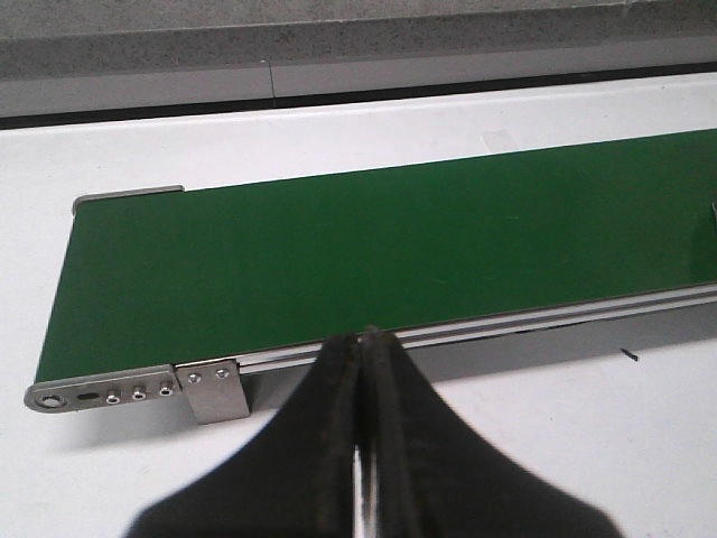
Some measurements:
Say the depth of the surface at (359,419). Roughly is fine. -> 10cm or so.
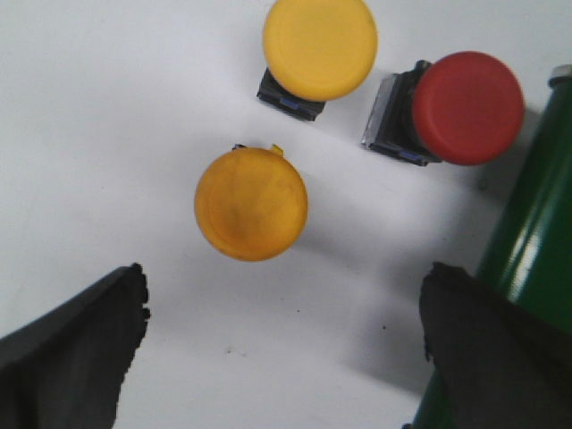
Say the depth of the surface at (28,78). Roughly is fine. -> 21cm or so.
